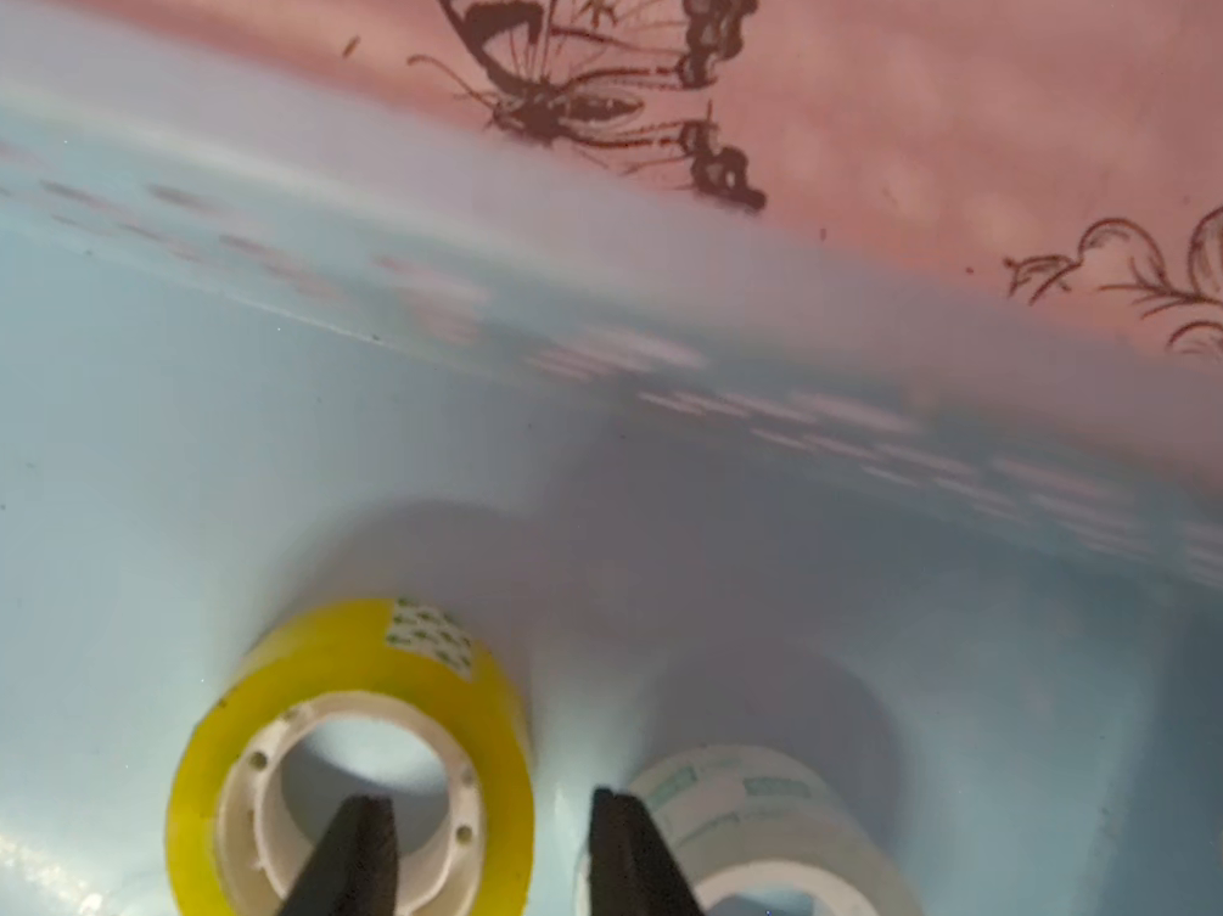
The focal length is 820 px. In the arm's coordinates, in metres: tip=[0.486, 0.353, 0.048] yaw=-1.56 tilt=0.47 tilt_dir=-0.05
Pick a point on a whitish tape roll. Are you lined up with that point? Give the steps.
Whitish tape roll: at (758, 832)
Going straight down, the gripper lands at: (495, 798)
Gap right in the image ≈ 0.036 m
Gap up in the image ≈ -0.007 m
Image right, in the arm's axes = (cos(yaw), sin(yaw)) = (cos(-1.56), sin(-1.56)) = (0.011, -1.000)
Image up, in the arm's axes = (-sin(yaw), cos(yaw)) = (1.000, 0.011)
Move = gap right × image right + gap up × image up = 0.036 × (0.011, -1.000) + (-0.007) × (1.000, 0.011) = (-0.007, -0.036) m
Target = tip + move = (0.486, 0.353) + (-0.007, -0.036) = (0.479, 0.317) m
Length of the move = √((-0.007)² + (-0.036)²) = 0.037 m
Lined up (within 0.02 m)? 0.037 ≥ 0.02, so no
